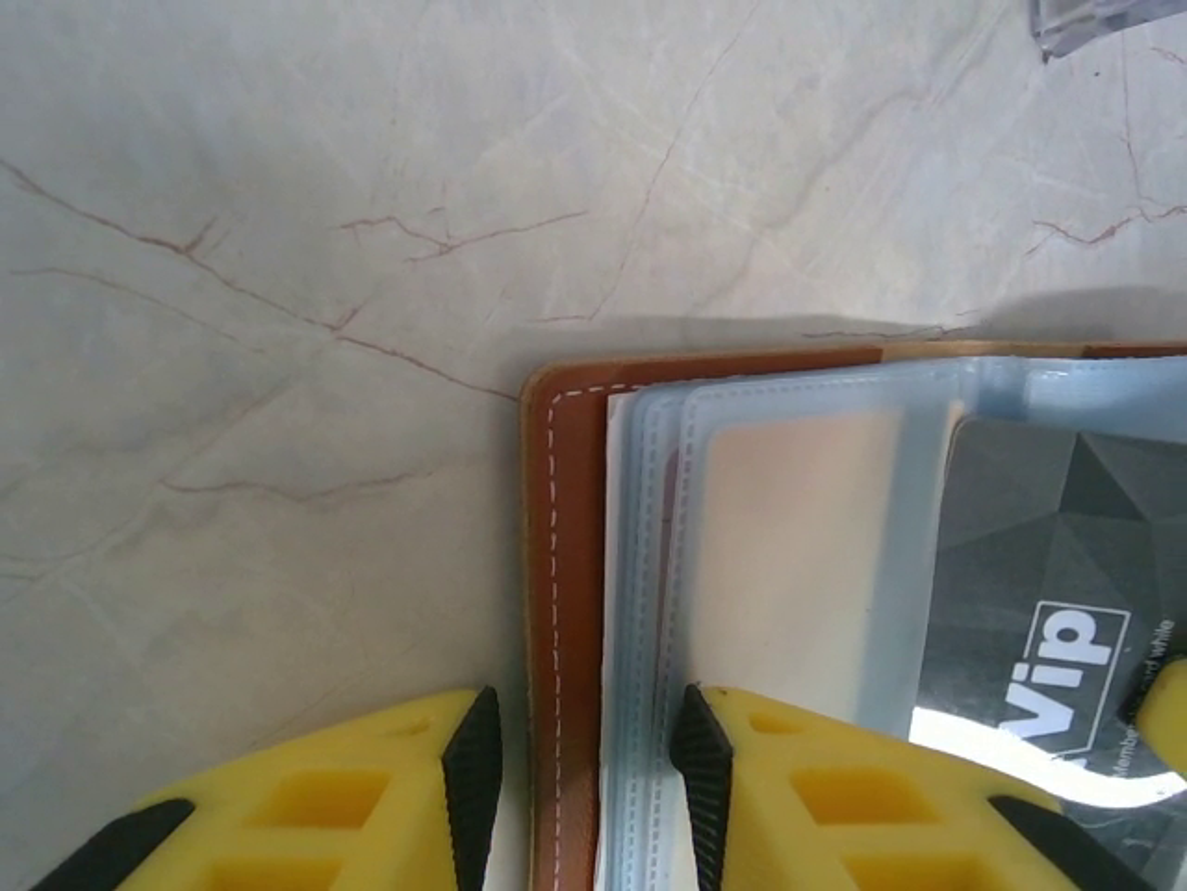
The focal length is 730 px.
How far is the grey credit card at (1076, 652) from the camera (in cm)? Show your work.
Real size: about 3.9 cm
Edges: (928, 633), (1162, 664)
Size in the image = sqrt((1162 - 928)^2 + (664 - 633)^2) = 236 px
Depth = focal length * real size / size in the image = 730 * 3.9 / 236 = 12.1 cm
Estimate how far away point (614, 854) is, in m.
0.098
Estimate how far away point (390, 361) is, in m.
0.076
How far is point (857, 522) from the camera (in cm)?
10.2
